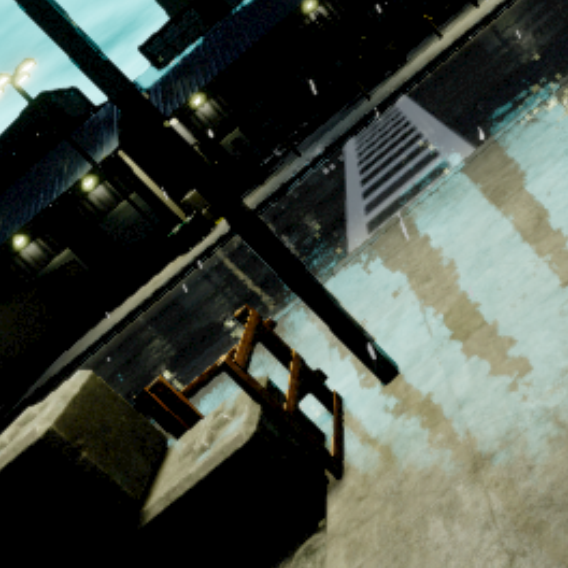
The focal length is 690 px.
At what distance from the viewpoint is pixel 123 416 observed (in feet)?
20.5

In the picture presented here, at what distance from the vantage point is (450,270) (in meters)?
7.11

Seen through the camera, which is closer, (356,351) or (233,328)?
(356,351)

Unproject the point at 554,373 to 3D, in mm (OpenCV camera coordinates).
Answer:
(1776, 592, 4353)

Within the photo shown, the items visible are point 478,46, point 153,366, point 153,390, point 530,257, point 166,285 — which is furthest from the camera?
point 166,285

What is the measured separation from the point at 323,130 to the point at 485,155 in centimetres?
2609

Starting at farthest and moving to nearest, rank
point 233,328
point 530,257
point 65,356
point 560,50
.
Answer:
point 65,356 → point 233,328 → point 560,50 → point 530,257

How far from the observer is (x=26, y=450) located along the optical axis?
552 centimetres

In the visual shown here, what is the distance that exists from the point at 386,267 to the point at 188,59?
3750cm

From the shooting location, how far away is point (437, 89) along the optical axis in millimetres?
19450

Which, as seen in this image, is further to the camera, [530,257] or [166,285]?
[166,285]

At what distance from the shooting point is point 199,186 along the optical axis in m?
5.72

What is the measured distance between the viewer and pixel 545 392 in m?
4.28

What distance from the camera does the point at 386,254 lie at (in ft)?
30.4

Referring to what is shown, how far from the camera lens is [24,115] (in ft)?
132

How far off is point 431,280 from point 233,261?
14405 mm

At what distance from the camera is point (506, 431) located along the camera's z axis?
14.1 feet

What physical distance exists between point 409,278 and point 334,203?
9.20 m

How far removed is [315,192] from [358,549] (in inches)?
652

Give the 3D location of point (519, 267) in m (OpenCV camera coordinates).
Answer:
(2.11, -0.14, 5.90)

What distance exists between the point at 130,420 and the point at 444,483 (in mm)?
2882

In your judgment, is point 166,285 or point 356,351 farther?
point 166,285

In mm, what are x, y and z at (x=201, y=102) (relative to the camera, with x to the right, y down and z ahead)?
(-4942, -11623, 44724)
